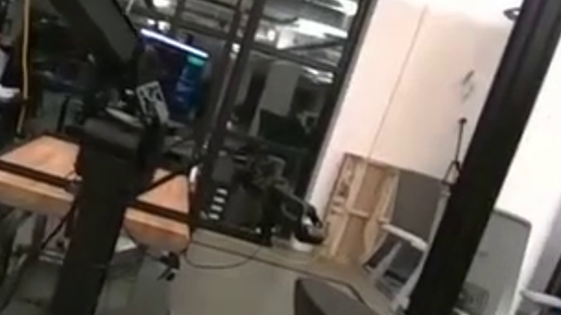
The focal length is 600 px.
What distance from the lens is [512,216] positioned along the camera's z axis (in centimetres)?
294.7

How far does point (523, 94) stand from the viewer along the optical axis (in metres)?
0.633

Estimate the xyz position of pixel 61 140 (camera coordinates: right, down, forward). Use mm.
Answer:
(-1043, -82, 2739)

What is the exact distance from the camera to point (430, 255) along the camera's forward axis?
0.661 m

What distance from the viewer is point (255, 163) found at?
87.42 inches

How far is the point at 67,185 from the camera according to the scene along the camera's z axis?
1.975 metres

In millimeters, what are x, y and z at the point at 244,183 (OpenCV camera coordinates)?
(-140, 98, 2223)

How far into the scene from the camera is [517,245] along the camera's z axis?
9.623 feet

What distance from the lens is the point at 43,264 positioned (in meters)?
2.812

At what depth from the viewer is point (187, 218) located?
6.807ft

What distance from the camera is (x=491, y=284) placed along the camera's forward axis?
9.904 feet
